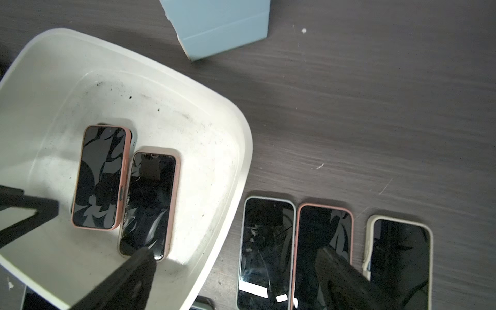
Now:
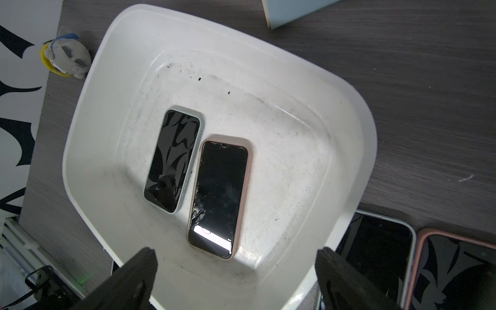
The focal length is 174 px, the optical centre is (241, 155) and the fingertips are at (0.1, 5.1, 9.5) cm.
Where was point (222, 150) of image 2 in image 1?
[152, 160]
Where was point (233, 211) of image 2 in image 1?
[164, 215]
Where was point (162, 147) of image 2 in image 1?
[92, 162]
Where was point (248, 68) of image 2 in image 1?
[171, 90]
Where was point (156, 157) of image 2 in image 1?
[83, 172]
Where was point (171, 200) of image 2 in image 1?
[102, 213]
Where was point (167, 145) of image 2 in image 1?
[100, 159]
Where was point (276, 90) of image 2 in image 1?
[196, 108]
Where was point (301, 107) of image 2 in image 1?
[216, 122]
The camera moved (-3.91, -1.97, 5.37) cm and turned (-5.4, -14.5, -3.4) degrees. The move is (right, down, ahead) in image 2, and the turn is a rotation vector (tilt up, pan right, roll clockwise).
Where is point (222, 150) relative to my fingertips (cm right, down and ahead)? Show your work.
Match in image 1: (152, 160)
Lens distortion: small
Without the rotation = (152, 160) rotated by (5.4, 14.5, 3.4) degrees = (202, 140)
Parallax in x = 202 − 222 = -20 px
Pixels from centre = 202 − 241 = -39 px
Depth = (focal length × move right − pixels from centre × move ahead) / parallax = (174 × (-3.91) − (-39) × 5.37) / (-20) = (-680.34 − (-209.43)) / (-20) = -470.91 / (-20) = 23.5 cm
Right of the camera = (x − centre x) × depth / focal length = (222 − 241) × 23.5 / 174 = -2.6 cm
Down from the camera = (y − centre y) × depth / focal length = (150 − 155) × 23.5 / 174 = -0.7 cm
Offset = (right, down, depth) − fingertips = (-2.6, -0.7, 23.5) − (0.1, 5.1, 9.5) = (-2.7, -5.8, 14.0) cm
Is that point where the fingertips would close? no
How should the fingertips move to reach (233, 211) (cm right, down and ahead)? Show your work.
Match in image 1: (164, 215)
Lens distortion: small
Without the rotation = (164, 215) rotated by (5.4, 14.5, 3.4) degrees = (211, 190)
Parallax in x = 211 − 233 = -22 px
Pixels from centre = 211 − 241 = -30 px
Depth = (focal length × move right − pixels from centre × move ahead) / parallax = (174 × (-3.91) − (-30) × 5.37) / (-22) = (-680.34 − (-161.1)) / (-22) = -519.24 / (-22) = 23.6 cm
Right of the camera ≈ -1.2 cm
Down from the camera ≈ 7.1 cm
Offset = (right, down, depth) − fingertips = (-1.2, 7.1, 23.6) − (0.1, 5.1, 9.5) = (-1.3, 2.0, 14.1) cm
Is that point where the fingertips would close? no
